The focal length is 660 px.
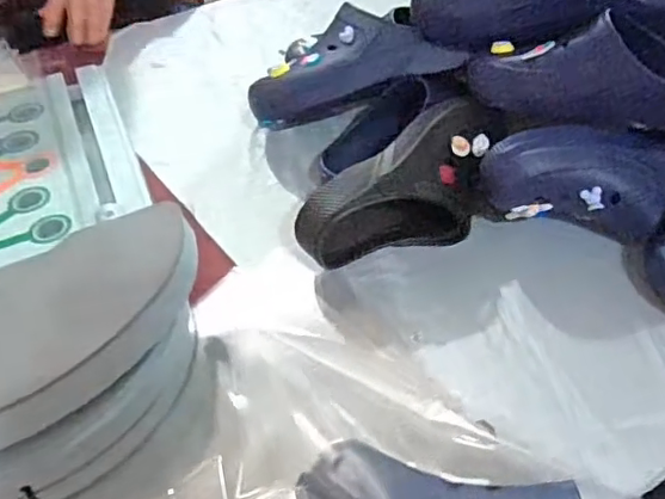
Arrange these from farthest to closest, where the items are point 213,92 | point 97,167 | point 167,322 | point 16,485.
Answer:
point 213,92 > point 97,167 > point 167,322 > point 16,485

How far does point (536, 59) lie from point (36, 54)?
2.320 ft

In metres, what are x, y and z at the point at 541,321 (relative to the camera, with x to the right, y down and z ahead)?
(0.199, 0.068, 0.605)

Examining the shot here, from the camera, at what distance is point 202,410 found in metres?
0.621

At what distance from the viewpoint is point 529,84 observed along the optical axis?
63.9 centimetres

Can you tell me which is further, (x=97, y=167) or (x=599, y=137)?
(x=97, y=167)

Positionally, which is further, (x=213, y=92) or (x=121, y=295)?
(x=213, y=92)

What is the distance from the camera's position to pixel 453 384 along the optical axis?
0.579 m

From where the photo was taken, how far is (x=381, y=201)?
625 mm

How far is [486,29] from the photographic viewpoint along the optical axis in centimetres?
66.1

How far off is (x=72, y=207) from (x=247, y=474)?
0.328m

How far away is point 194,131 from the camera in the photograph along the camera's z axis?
858 mm

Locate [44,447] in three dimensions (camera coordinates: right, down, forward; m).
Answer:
(-0.205, 0.144, 0.538)

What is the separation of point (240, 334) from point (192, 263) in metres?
0.080

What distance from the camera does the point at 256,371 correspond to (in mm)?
611

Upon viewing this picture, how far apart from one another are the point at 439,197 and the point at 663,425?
0.287m

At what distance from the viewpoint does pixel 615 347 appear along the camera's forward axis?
58.0 cm

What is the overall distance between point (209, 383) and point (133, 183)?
0.752 ft

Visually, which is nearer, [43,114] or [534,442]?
[534,442]

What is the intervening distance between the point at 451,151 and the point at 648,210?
20.0cm

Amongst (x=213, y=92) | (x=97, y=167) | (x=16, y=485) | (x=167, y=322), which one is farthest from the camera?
(x=213, y=92)

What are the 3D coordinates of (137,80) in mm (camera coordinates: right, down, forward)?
(-250, -226, 926)

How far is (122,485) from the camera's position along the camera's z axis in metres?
0.575
